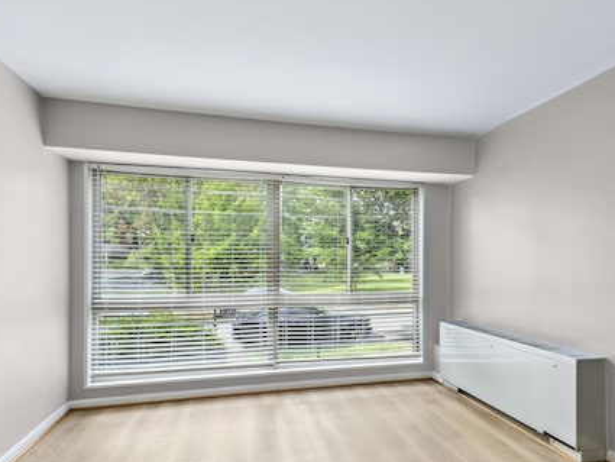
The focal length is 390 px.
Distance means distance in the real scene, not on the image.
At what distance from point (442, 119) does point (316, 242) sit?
1739mm

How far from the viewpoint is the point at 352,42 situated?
2339mm

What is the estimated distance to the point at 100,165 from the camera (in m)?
3.78

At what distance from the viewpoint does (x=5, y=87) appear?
2721mm

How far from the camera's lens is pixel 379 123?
12.2 ft

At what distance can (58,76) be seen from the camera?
290 centimetres

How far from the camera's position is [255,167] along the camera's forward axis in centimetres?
380

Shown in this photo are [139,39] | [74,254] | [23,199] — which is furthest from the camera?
[74,254]

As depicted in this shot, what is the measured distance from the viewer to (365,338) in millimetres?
4304

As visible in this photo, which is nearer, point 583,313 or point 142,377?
point 583,313

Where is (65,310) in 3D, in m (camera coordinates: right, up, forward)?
(-2.14, -0.72, 3.56)

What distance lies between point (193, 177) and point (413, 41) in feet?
8.03

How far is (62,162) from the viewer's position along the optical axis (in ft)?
11.8

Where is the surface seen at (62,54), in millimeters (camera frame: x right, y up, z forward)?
(-1514, 1088, 2597)

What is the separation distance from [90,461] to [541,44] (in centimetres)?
389

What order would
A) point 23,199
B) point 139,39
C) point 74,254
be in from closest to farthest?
1. point 139,39
2. point 23,199
3. point 74,254

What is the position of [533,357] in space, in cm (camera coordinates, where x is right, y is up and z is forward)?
(169, -94, 275)

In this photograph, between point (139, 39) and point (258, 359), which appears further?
point (258, 359)

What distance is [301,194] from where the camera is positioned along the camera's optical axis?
4.22m

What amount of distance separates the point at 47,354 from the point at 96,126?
1863mm

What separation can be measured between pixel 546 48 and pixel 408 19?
0.94 metres

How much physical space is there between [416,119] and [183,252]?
2547mm
